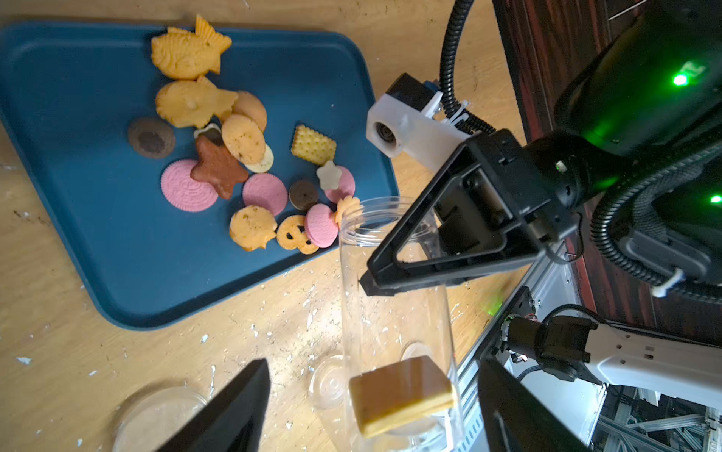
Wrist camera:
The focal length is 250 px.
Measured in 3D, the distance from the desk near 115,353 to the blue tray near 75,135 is 6 inches.
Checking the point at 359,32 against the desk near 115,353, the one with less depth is the desk near 115,353.
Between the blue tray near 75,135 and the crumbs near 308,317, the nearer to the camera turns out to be the blue tray.
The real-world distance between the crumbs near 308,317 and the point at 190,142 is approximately 8 inches.
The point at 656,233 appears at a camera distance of 6 inches.
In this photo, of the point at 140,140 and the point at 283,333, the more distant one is the point at 283,333.
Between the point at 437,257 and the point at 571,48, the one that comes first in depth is the point at 437,257.
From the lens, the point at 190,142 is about 9 inches away.
